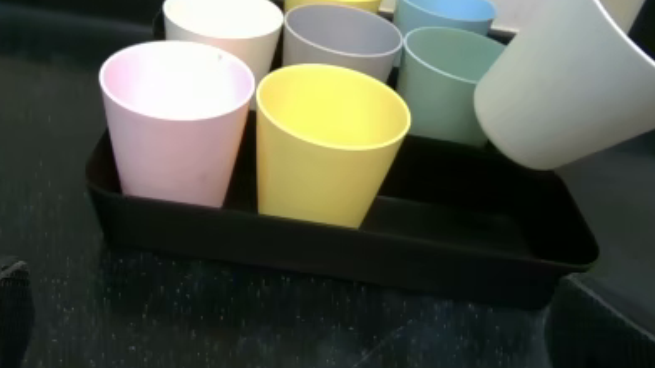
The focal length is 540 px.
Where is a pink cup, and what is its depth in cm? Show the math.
Position in the image: (178, 84)
Opposite edges: (160, 197), (182, 41)
Apparent size = √((182 − 160)² + (197 − 41)²) = 158 px
True size ≈ 8.4 cm
Distance from the camera = focal length × true size ÷ apparent size = 540 × 8.4 ÷ 158 = 28.7 cm
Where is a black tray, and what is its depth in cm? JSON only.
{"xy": [476, 235], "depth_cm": 33.0}
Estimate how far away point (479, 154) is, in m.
0.321
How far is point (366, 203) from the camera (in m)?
0.275
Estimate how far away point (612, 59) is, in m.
0.201
